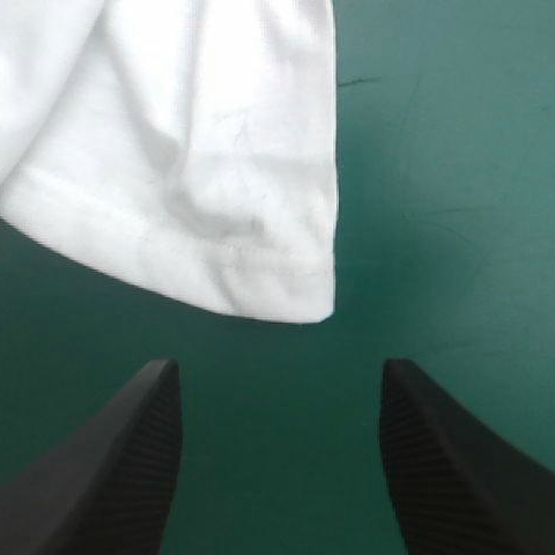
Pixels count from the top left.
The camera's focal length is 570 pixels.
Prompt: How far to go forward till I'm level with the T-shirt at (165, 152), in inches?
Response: approximately 2.7 inches

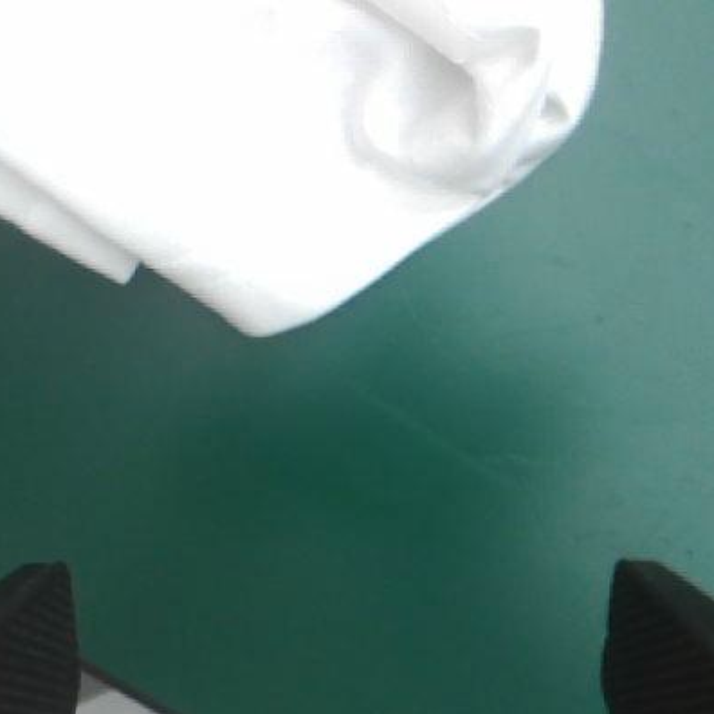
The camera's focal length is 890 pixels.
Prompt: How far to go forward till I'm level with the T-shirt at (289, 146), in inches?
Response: approximately 3.0 inches

